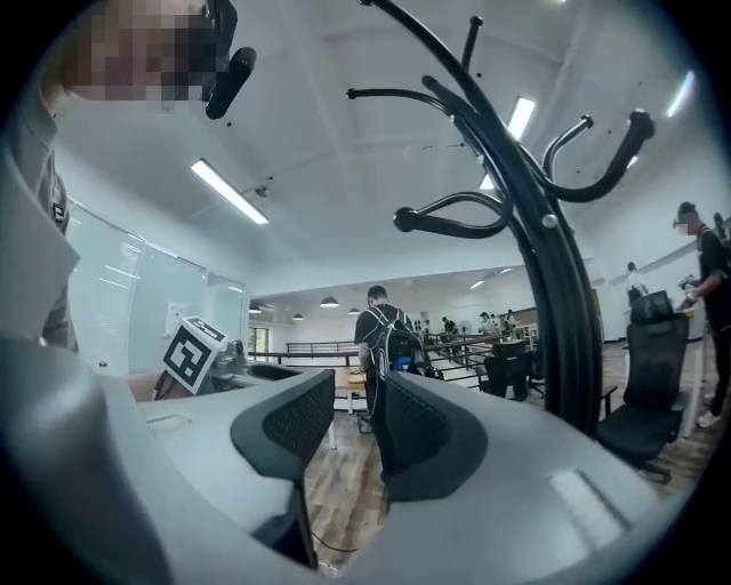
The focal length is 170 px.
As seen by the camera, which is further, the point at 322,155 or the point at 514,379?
the point at 322,155

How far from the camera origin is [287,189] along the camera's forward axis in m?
2.502

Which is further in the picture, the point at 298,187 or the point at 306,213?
the point at 306,213

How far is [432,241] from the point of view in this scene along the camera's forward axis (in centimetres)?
283.7

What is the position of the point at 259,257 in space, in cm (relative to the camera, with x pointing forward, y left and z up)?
(341.9, 225.2, 65.9)

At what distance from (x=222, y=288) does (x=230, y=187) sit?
1928 millimetres

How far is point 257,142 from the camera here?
1658 millimetres

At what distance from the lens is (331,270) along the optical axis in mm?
3012

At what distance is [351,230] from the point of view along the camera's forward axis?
3.191 meters

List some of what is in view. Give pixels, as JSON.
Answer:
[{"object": "rack", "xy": [547, 250]}]

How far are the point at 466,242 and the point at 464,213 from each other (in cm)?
60.7

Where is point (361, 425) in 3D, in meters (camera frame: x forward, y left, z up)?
(1.826, 0.020, -1.726)

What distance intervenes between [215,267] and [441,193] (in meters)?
4.181

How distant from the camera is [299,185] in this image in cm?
248.1

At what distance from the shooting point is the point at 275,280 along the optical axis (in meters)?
3.158

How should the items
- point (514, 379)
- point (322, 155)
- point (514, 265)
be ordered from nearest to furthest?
point (514, 379)
point (322, 155)
point (514, 265)

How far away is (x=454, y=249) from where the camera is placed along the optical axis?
2732mm

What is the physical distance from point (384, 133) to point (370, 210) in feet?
4.774
